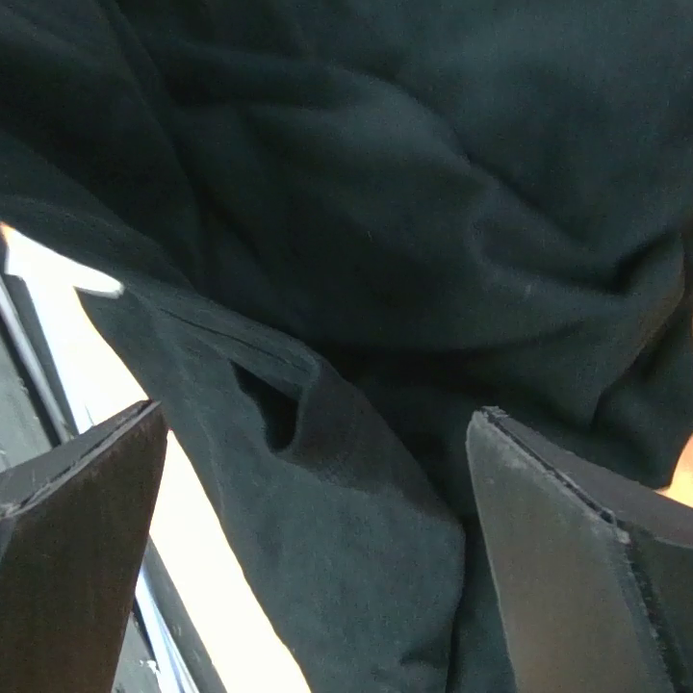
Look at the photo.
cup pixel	no cup visible
